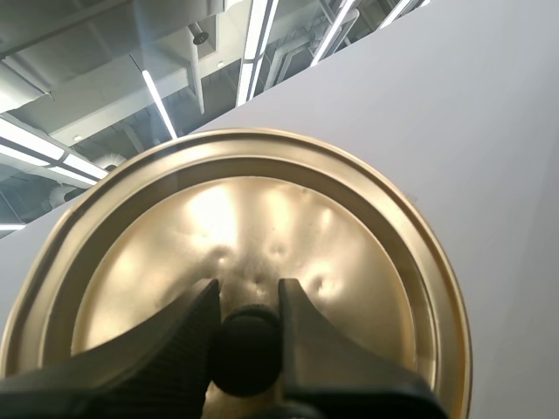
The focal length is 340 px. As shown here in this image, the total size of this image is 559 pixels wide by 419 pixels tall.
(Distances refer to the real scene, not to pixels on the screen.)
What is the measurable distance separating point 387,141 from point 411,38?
8.3 cm

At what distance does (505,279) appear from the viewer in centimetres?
27.3

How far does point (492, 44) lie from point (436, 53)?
55 millimetres

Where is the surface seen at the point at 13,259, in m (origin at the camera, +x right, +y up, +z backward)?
(-0.136, -0.028, -0.169)

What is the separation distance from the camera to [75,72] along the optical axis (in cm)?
37.6

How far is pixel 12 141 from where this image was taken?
0.415m

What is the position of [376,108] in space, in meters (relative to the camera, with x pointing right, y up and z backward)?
(0.067, 0.070, -0.246)

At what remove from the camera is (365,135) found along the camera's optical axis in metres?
0.243

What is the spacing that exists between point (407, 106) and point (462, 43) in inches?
2.96

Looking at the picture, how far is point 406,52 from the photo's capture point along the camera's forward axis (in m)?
0.254

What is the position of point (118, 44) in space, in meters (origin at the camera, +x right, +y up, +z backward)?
(-0.180, 0.175, -0.367)

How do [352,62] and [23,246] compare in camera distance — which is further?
[352,62]

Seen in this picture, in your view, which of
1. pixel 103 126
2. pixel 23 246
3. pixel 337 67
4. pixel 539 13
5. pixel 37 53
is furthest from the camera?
pixel 103 126

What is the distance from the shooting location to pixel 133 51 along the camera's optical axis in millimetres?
380

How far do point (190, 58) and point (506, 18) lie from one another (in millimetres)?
324

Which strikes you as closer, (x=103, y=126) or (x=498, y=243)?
(x=498, y=243)

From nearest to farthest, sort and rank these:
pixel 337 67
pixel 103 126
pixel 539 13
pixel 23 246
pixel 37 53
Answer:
pixel 23 246
pixel 337 67
pixel 539 13
pixel 37 53
pixel 103 126

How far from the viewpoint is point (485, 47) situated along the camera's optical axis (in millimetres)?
271

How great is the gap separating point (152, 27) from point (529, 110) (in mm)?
373

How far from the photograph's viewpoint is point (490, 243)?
0.888 ft

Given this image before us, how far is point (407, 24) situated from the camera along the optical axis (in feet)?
0.839

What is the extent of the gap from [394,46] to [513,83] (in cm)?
10.9

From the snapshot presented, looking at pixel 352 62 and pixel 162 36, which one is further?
pixel 162 36
